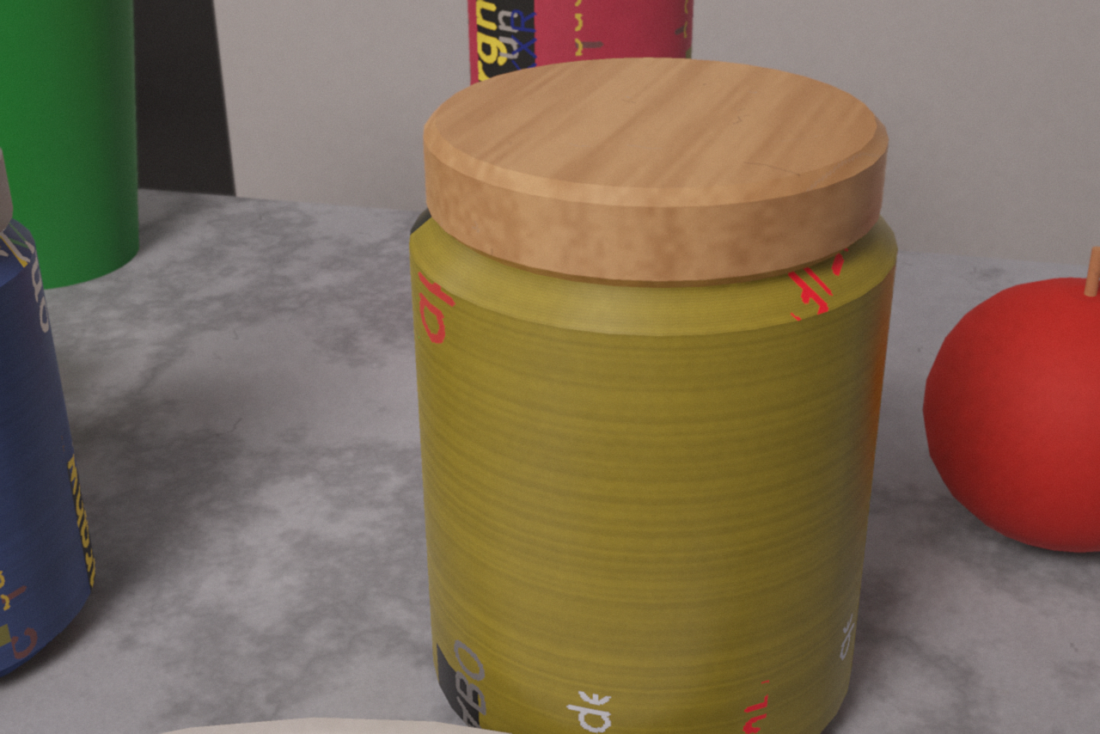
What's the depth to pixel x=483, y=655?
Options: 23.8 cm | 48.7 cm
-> 23.8 cm
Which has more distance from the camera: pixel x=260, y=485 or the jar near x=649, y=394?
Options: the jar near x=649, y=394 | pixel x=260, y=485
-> pixel x=260, y=485
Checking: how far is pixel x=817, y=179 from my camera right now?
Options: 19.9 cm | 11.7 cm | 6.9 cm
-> 19.9 cm
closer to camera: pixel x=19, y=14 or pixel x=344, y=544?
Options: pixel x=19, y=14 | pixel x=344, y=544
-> pixel x=344, y=544
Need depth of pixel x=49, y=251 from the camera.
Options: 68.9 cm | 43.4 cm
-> 43.4 cm
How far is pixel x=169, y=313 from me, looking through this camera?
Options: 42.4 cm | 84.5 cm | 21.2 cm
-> 42.4 cm
